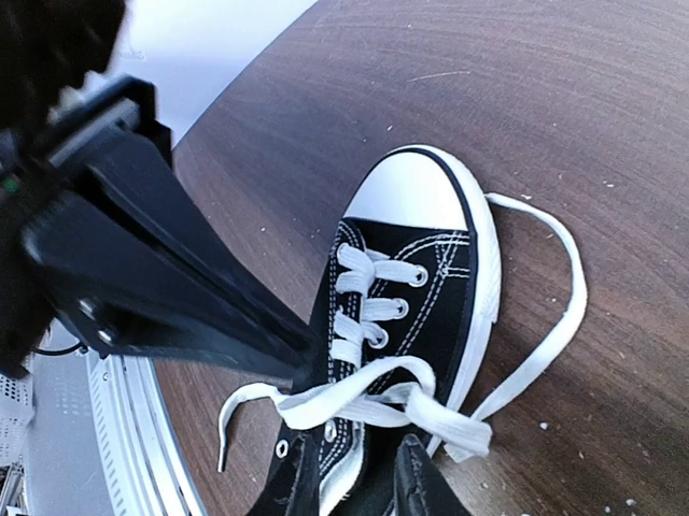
How much reach is still needed along the approach axis to get level with the white toe cap, in centimetres? Return JSON. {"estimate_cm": 11.1}
Relative move from jaws to the shoe at <405, 309>, in centimetres? Return JSON. Count left and up and forward as positive. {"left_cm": -2.2, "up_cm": 0.2, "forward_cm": 7.3}
how about the white toe cap, up or down from the gripper's centerline in the gripper cam? Return JSON. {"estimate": "up"}
Which side would I find the white toe cap on relative to my fingers, left or right? Return JSON. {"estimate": "right"}
